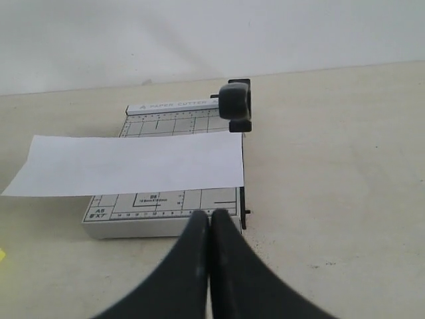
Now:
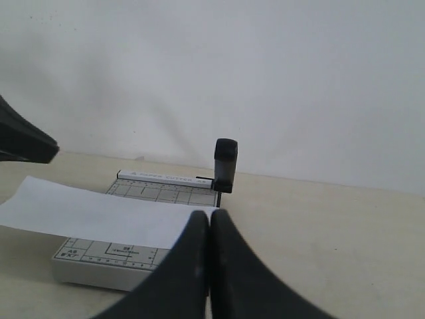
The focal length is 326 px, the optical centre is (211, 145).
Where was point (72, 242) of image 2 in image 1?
[98, 200]
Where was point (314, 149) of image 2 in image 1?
[342, 30]
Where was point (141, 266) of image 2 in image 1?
[172, 213]
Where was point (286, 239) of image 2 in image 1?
[320, 147]
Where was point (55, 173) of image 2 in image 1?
[65, 119]
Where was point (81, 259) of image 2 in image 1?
[110, 218]
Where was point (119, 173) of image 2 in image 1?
[127, 110]
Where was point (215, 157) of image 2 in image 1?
[223, 113]
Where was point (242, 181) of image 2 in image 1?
[262, 86]
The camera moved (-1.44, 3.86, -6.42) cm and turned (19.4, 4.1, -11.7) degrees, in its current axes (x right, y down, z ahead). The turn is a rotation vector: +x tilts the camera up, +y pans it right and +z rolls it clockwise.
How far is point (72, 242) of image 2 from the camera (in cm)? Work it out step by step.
In image 1: (98, 200)
Lens distortion: small
Corrected for the turn = (98, 200) rotated by (-19.4, -4.1, 11.7) degrees = (34, 296)
Disparity in y = 296 - 242 = 54 px
Pixels from centre = 296 - 145 = 151 px
Depth = (focal length · move down - pixels from centre · move ahead) / disparity = (326 · 3.86 - 151 · (-6.42)) / 54 = (1258.36 - (-969.42)) / 54 = 2227.78 / 54 = 41.3 cm
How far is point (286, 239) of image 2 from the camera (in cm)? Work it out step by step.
In image 1: (320, 147)
Lens distortion: small
Corrected for the turn = (320, 147) rotated by (-19.4, -4.1, 11.7) degrees = (287, 282)
Disparity in y = 282 - 239 = 43 px
Pixels from centre = 282 - 145 = 137 px
Depth = (focal length · move down - pixels from centre · move ahead) / disparity = (326 · 3.86 - 137 · (-6.42)) / 43 = (1258.36 - (-879.54)) / 43 = 2137.9 / 43 = 49.7 cm
